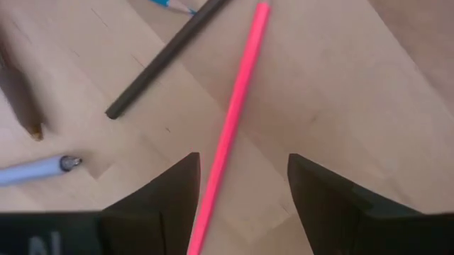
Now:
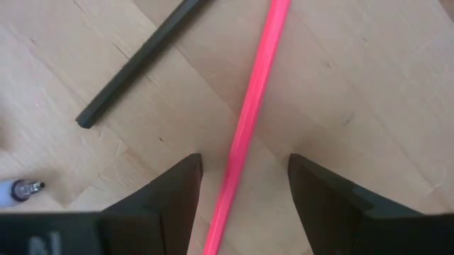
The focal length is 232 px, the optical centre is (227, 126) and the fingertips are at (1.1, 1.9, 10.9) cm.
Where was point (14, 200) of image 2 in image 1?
[62, 170]
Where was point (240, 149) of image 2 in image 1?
[225, 141]
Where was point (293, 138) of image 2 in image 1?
[270, 131]
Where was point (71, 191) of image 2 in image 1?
[101, 166]
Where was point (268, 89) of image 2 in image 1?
[249, 92]
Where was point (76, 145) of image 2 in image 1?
[106, 132]
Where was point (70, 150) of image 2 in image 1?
[101, 135]
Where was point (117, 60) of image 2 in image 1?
[135, 69]
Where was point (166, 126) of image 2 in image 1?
[171, 119]
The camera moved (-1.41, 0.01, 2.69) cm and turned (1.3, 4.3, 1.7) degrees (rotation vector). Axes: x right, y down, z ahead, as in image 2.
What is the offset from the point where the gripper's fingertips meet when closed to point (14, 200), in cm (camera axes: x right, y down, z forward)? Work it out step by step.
Same point in image 1: (62, 170)
Lens distortion: small
Corrected for the turn = (62, 170) rotated by (-1.3, -4.3, -1.7) degrees = (35, 184)
Parallax in x = 35 - 14 = 21 px
Pixels from centre = 35 - 227 = -192 px
Depth = (focal length * move right - pixels from centre * move ahead) / parallax = (232 * (-1.41) - (-192) * 2.69) / 21 = (-327.12 - (-516.48)) / 21 = 189.36 / 21 = 9.0 cm
Right of the camera = (x - centre x) * depth / focal length = (14 - 227) * 9.0 / 232 = -8.3 cm
Down from the camera = (y - centre y) * depth / focal length = (200 - 126) * 9.0 / 232 = 2.9 cm
Offset = (right, down, depth) - fingertips = (-8.3, 2.9, 9.0) - (1.1, 1.9, 10.9) = (-9.4, 1.0, -1.9) cm
Between the fingers? no
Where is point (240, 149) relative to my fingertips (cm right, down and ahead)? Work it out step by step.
Same point in image 1: (225, 141)
Lens distortion: small
Corrected for the turn = (225, 141) rotated by (-1.3, -4.3, -1.7) degrees = (208, 147)
Parallax in x = 208 - 240 = -32 px
Pixels from centre = 208 - 227 = -19 px
Depth = (focal length * move right - pixels from centre * move ahead) / parallax = (232 * (-1.41) - (-19) * 2.69) / (-32) = (-327.12 - (-51.11)) / (-32) = -276.01 / (-32) = 8.6 cm
Right of the camera = (x - centre x) * depth / focal length = (240 - 227) * 8.6 / 232 = 0.5 cm
Down from the camera = (y - centre y) * depth / focal length = (149 - 126) * 8.6 / 232 = 0.9 cm
Offset = (right, down, depth) - fingertips = (0.5, 0.9, 8.6) - (1.1, 1.9, 10.9) = (-0.6, -1.0, -2.3) cm
Between the fingers? maybe
